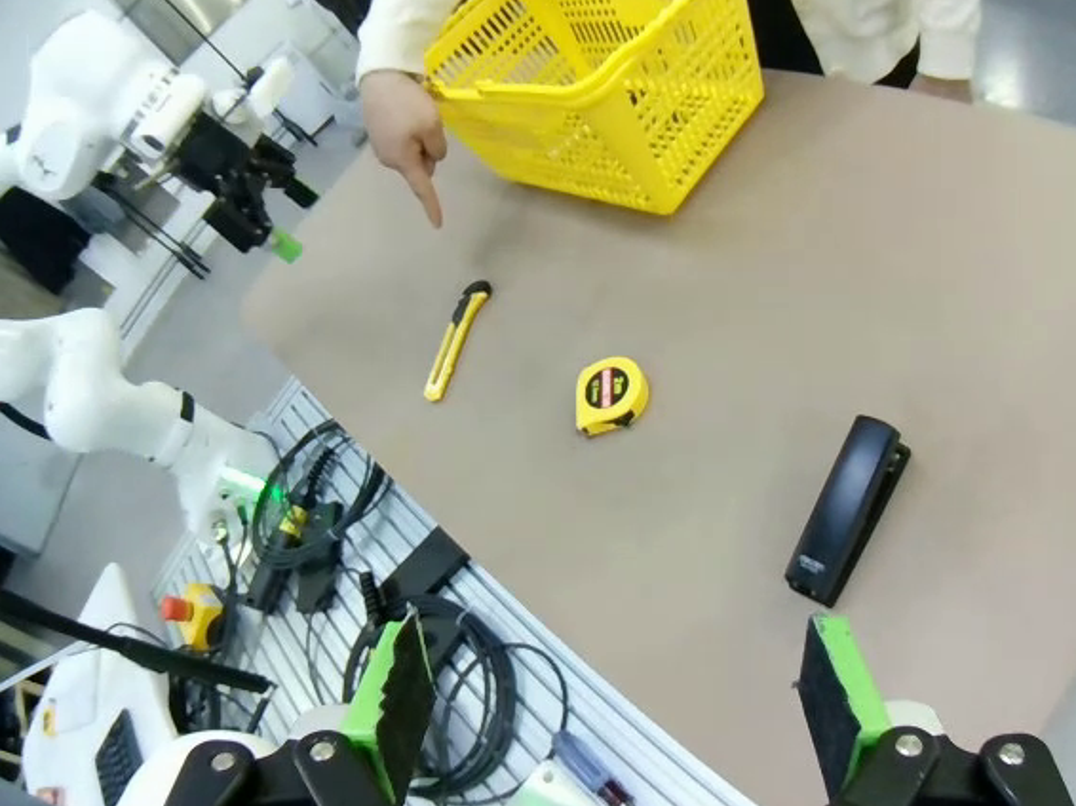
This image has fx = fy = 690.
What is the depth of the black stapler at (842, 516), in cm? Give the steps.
True span ≈ 11.4 cm
Edges: (804, 594), (888, 426)
Apparent span = √((888 - 804)² + (594 - 426)²) = 188 px
Distance = focal length · true span / apparent span = 690 · 11.4 / 188 = 41.8 cm
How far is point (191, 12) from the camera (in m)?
3.093
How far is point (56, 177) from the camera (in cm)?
45.6
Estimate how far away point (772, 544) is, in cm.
44.7
